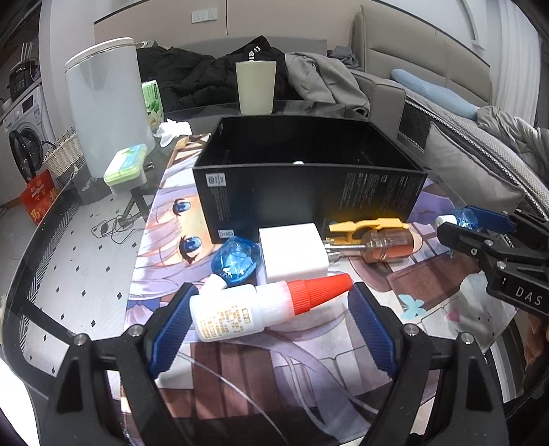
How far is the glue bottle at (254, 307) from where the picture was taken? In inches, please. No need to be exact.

Close to 4in.

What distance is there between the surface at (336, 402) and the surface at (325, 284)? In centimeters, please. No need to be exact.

8cm

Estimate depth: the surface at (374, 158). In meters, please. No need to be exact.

About 0.22m from the camera.

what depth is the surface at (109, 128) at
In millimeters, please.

244mm, roughly.

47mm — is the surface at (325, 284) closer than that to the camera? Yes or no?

No.

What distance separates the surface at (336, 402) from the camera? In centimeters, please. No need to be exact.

About 9cm.

